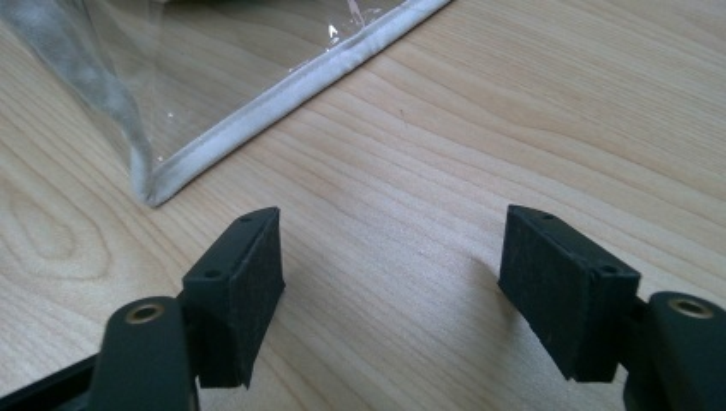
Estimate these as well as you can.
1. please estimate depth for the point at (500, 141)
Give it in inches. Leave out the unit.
5.4
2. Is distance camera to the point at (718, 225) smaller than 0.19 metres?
yes
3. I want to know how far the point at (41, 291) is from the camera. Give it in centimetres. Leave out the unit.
10.2
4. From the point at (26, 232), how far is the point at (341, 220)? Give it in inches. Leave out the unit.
3.7
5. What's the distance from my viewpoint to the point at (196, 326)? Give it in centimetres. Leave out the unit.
5.9
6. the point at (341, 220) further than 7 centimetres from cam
yes
